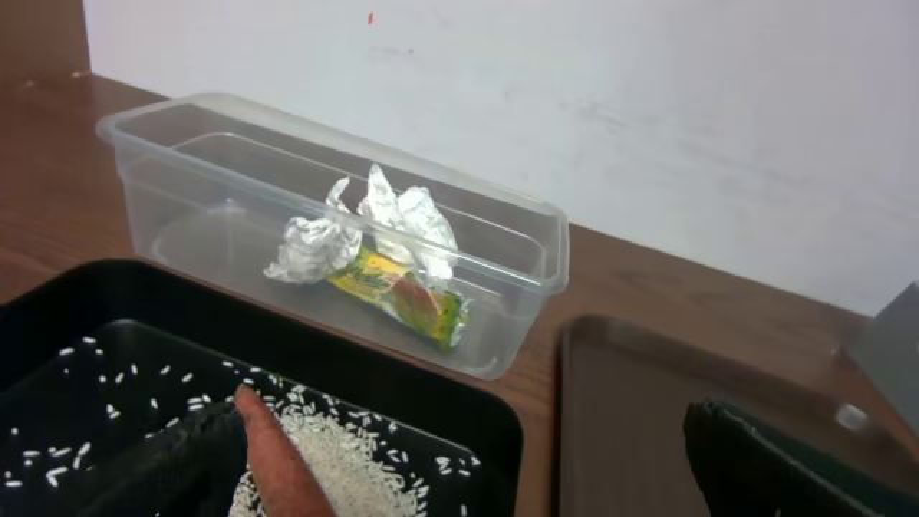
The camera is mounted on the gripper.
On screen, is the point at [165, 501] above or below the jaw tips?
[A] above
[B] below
B
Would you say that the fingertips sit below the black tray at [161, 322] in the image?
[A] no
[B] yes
B
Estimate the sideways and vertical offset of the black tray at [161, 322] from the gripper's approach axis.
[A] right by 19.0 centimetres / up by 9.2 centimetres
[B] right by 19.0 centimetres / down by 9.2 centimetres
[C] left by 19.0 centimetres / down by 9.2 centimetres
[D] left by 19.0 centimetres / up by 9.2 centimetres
C
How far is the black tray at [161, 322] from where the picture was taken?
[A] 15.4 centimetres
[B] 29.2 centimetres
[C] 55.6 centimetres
B
